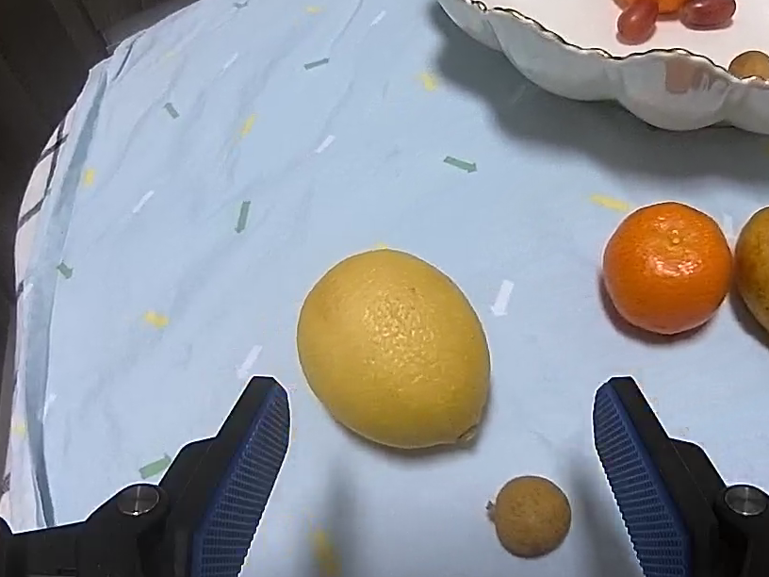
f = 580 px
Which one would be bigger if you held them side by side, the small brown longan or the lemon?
lemon

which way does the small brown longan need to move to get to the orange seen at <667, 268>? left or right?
right

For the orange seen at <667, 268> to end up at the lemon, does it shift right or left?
left

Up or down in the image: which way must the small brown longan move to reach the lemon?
up

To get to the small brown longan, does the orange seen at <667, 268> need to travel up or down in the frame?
down

